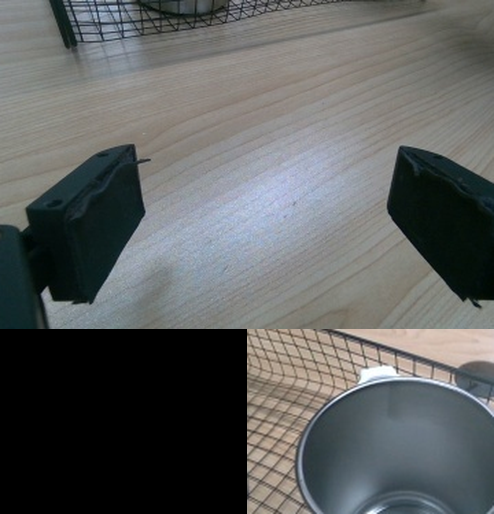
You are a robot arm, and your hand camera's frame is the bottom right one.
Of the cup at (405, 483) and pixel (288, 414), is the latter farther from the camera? Yes.
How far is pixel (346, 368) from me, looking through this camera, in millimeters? Approximately 340 mm.
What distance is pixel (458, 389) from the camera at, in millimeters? Approximately 162 mm.
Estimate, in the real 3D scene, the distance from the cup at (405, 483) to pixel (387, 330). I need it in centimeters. Approximately 21.1 cm.
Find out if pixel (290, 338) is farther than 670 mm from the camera No.
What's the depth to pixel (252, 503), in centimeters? Approximately 24.8 cm.
